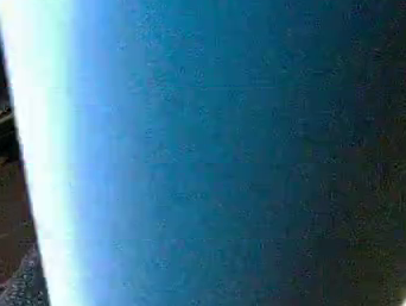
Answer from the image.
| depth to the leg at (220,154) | 0.038 m. |
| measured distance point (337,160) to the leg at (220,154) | 0.009 m. |
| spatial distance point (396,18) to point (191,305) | 0.030 m. |
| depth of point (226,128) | 0.037 m. |
